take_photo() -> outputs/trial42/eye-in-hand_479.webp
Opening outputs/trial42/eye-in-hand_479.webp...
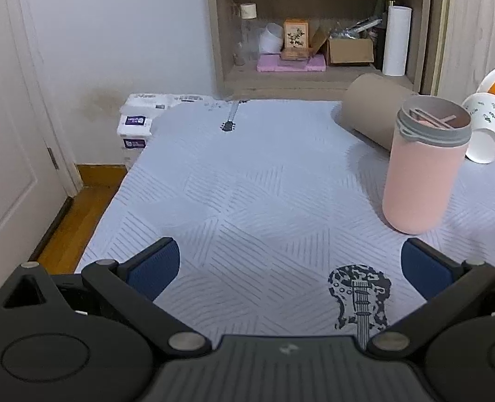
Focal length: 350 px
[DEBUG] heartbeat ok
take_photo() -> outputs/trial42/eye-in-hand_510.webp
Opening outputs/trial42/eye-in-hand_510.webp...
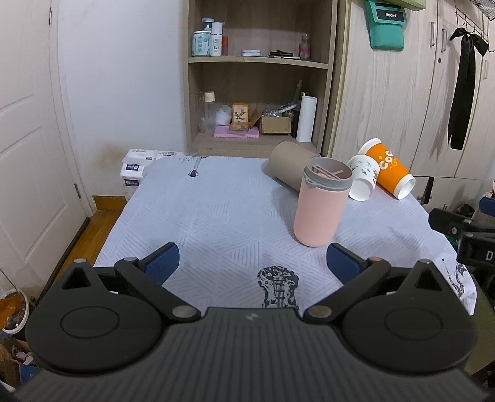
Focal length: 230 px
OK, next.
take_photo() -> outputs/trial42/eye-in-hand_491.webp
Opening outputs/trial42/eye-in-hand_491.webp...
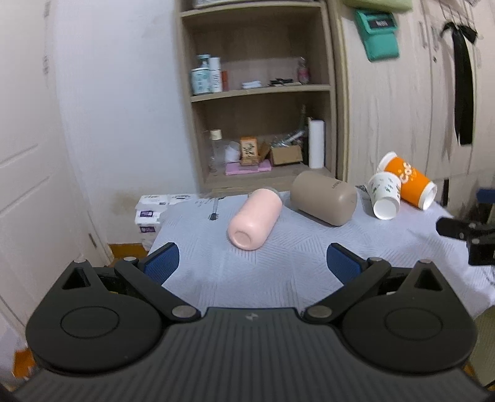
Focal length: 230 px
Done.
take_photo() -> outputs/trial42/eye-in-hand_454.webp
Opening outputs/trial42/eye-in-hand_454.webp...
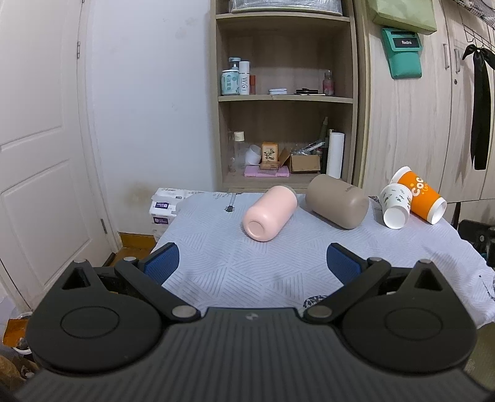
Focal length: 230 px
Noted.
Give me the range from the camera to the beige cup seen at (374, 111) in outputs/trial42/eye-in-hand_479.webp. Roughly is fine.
367 millimeters
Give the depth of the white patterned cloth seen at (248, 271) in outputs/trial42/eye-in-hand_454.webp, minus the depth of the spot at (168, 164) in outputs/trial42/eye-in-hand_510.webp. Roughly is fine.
-201 millimeters
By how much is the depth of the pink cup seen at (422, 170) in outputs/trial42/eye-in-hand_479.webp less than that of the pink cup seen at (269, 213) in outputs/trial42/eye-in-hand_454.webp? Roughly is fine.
113 millimeters
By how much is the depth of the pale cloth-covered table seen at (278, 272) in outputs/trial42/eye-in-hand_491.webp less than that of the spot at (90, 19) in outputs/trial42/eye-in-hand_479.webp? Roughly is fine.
755 millimeters
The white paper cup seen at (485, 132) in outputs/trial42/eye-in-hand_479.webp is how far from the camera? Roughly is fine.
333 millimeters
